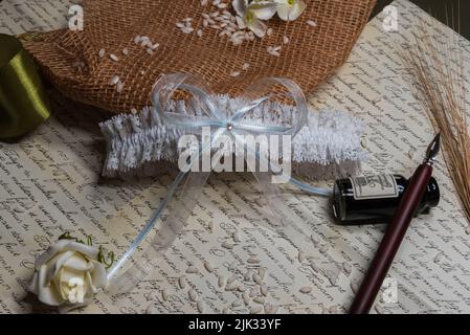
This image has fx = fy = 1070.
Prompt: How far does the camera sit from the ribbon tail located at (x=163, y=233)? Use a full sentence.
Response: The picture puts the ribbon tail located at (x=163, y=233) at a depth of 27.9 inches.

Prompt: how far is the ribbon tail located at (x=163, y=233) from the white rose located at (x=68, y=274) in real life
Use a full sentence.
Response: The ribbon tail located at (x=163, y=233) lies at a distance from the white rose located at (x=68, y=274) of about 3.0 inches.

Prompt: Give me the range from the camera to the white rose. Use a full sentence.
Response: The estimated depth of the white rose from the camera is 25.9 inches.

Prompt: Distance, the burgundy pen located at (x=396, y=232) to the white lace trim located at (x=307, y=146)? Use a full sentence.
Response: Between the burgundy pen located at (x=396, y=232) and the white lace trim located at (x=307, y=146), the distance is 3.3 inches.

